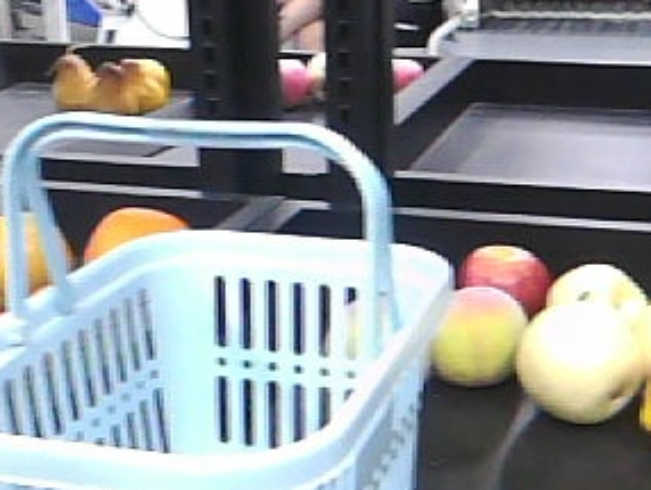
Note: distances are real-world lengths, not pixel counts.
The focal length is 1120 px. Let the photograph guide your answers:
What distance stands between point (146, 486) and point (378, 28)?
2.290 ft

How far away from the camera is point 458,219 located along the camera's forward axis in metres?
1.00

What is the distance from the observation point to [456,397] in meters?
0.81

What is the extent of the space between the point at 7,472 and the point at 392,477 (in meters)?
0.22

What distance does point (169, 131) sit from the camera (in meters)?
0.50

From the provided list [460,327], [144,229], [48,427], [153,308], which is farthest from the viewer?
[144,229]

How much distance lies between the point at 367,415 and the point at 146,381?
0.25 m

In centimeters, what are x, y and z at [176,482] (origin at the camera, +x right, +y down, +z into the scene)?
(-5.4, 8.6, 40.8)

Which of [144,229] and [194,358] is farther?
[144,229]

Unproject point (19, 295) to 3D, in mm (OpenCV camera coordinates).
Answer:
(-148, 25, 562)

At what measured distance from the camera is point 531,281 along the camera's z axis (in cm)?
88.5

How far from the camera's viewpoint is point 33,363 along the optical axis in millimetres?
565

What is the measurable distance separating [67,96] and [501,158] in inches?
26.86

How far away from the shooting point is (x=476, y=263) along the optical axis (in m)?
0.90

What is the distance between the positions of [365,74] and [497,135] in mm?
585

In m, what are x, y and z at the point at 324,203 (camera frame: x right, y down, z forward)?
(-0.001, -0.038, 1.057)

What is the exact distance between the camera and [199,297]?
68.5 centimetres

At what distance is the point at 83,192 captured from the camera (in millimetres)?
1129

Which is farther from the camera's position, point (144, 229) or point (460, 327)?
point (144, 229)

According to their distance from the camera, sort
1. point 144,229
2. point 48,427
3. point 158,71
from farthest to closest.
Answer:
point 158,71
point 144,229
point 48,427

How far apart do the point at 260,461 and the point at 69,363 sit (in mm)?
219

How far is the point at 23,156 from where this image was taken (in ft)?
1.77
